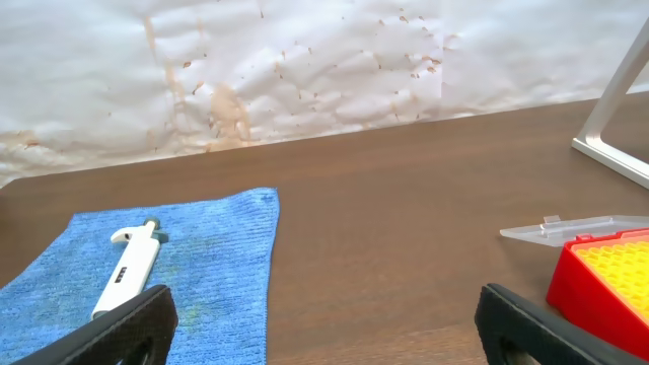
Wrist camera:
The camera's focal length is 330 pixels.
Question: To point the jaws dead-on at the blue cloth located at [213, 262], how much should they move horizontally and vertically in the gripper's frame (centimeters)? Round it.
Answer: Left: 13cm, then down: 16cm

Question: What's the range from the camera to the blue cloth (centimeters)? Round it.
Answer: About 36cm

